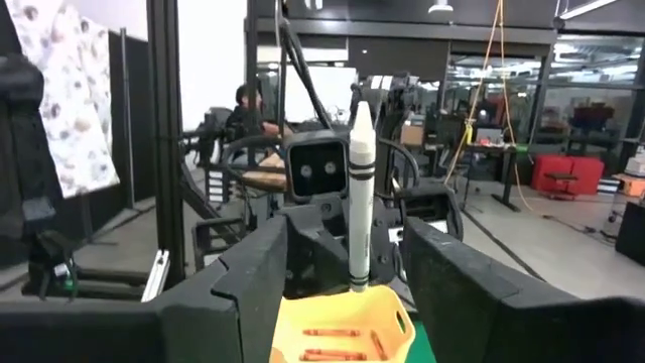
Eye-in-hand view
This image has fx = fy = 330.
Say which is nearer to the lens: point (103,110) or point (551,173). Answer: point (103,110)
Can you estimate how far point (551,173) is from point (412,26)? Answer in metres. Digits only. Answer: 2.86
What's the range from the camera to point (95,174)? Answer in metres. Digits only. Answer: 2.55
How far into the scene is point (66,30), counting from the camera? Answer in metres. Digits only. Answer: 2.21
